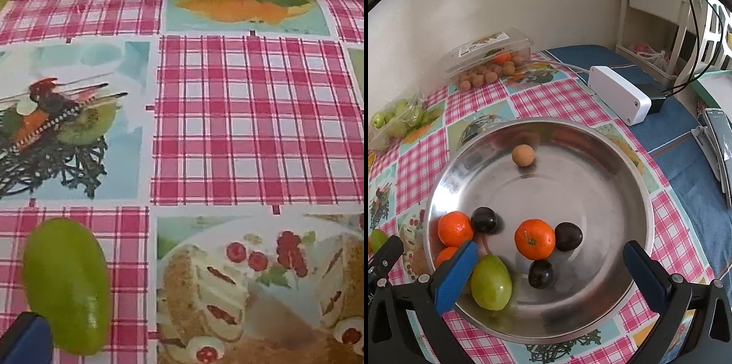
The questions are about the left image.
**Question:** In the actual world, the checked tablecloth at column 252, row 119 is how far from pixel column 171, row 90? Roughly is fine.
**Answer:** Straight line: 5 centimeters.

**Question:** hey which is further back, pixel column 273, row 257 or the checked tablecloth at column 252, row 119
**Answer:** The checked tablecloth at column 252, row 119, it's more distant.

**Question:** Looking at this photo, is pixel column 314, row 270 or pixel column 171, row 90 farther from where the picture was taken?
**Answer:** Pixel column 171, row 90 sits farther back.

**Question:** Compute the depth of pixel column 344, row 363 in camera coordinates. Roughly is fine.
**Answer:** 16 centimeters, roughly.

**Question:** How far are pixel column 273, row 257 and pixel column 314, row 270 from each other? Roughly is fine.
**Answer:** Estimated: 2 centimeters.

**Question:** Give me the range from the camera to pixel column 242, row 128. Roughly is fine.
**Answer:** It's 22 centimeters away.

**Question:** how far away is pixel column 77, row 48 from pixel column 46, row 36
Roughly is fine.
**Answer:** Roughly 3 centimeters in a straight line.

